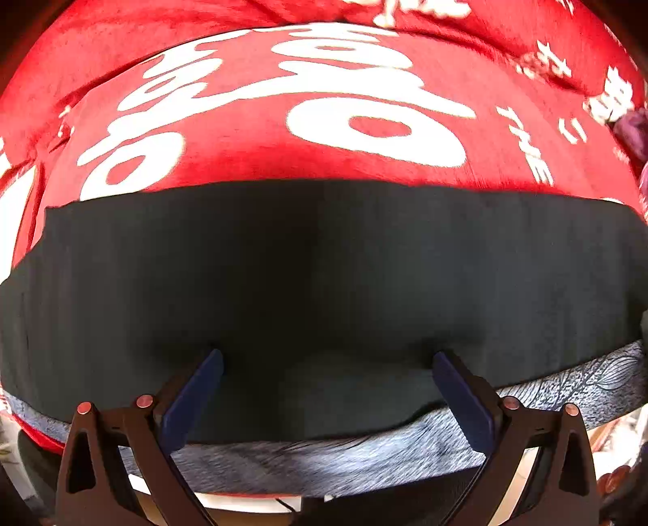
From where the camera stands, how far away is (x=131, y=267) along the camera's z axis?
5.10 inches

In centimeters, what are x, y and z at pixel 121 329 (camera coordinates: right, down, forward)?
(-13.4, 3.5, 12.1)

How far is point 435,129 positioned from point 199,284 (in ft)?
0.716

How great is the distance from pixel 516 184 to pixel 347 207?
171mm

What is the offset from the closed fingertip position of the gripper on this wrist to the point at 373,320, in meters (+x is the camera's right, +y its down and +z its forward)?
(0.029, -0.008, 0.016)

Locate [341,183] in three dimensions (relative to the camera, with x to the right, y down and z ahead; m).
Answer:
(0.010, -0.061, 0.159)

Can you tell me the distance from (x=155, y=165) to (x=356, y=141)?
0.165 m

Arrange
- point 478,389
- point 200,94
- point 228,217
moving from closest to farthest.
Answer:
1. point 478,389
2. point 228,217
3. point 200,94

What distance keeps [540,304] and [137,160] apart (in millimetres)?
380

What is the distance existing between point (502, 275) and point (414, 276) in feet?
0.269

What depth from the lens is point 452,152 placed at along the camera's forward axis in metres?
0.171

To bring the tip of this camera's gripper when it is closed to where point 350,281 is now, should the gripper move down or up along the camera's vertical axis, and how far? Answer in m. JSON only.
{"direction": "up", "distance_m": 0.031}

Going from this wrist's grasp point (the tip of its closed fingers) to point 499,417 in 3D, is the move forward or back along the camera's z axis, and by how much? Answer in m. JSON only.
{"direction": "back", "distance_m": 0.074}

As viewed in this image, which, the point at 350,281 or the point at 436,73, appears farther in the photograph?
the point at 436,73

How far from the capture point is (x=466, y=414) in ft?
0.245

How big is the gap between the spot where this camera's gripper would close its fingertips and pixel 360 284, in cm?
4.2

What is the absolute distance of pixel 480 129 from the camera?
0.186 meters

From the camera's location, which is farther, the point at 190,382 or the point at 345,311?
the point at 345,311

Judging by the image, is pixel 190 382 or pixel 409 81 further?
pixel 409 81

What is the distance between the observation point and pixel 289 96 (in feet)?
0.593

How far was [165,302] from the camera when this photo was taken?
127mm

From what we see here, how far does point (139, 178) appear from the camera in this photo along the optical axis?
0.156 meters

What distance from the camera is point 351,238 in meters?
0.157

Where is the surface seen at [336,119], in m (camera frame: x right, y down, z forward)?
(0.009, -0.125, 0.173)

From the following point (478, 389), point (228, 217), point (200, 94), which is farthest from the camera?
point (200, 94)

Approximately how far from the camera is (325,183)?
158mm

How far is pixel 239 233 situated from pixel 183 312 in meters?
0.057
